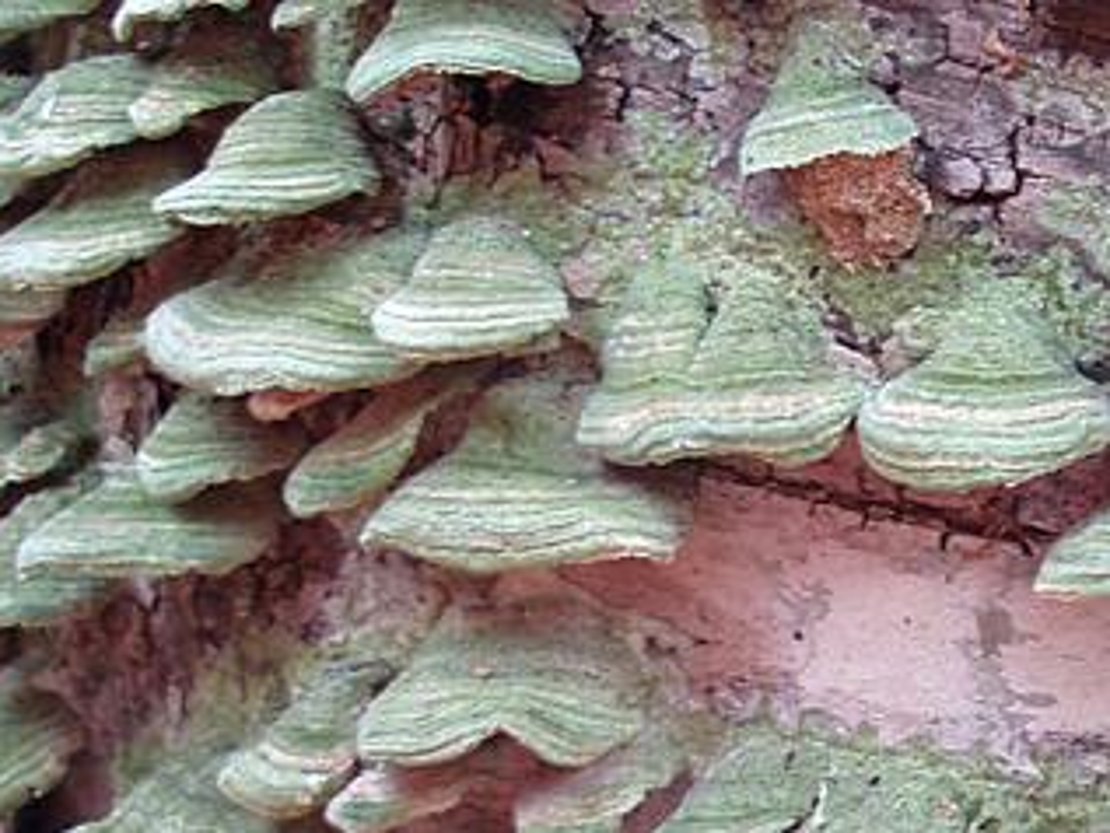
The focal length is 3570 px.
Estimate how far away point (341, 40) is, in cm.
58.7
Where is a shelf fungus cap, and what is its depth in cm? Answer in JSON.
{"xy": [526, 495], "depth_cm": 54.7}
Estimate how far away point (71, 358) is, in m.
0.657
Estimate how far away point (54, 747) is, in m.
0.668
